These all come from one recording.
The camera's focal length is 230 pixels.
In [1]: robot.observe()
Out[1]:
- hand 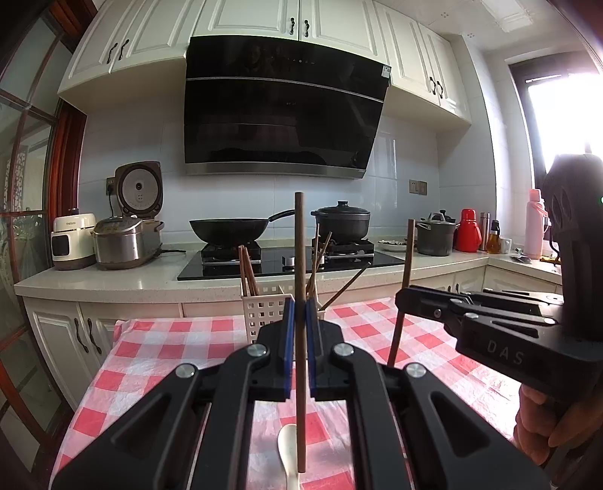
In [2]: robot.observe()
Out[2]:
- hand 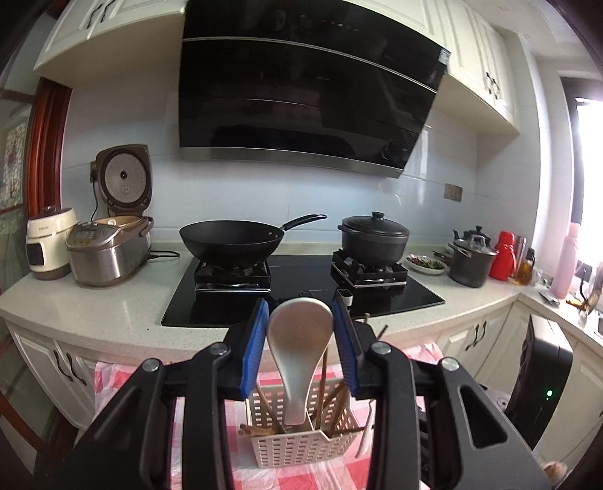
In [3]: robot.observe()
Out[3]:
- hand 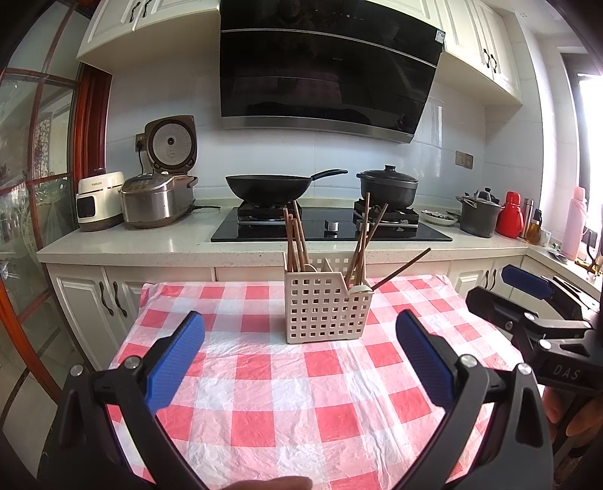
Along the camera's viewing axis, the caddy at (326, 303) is 36.6cm out.
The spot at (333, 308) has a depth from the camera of 37.1cm.
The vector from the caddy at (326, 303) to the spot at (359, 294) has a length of 5.6cm.
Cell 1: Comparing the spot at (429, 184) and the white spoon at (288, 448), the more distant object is the spot at (429, 184).
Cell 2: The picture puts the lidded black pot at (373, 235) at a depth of 66.6cm.
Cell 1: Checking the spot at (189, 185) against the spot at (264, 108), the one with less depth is the spot at (264, 108).
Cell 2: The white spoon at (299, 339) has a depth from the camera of 12.1cm.
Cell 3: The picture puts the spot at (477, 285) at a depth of 75.6cm.
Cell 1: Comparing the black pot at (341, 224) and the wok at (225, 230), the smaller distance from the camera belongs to the wok.
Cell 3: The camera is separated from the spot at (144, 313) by 42.2cm.
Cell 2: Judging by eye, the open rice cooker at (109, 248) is 49.6cm from the camera.
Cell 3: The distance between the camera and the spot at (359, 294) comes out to 36.6cm.
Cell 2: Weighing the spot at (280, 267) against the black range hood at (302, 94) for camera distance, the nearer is the black range hood at (302, 94).
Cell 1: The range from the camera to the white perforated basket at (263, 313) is 38.2cm.
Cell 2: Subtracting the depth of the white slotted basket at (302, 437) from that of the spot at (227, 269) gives 41.1cm.
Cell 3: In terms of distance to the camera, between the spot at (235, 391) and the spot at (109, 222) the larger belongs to the spot at (109, 222).
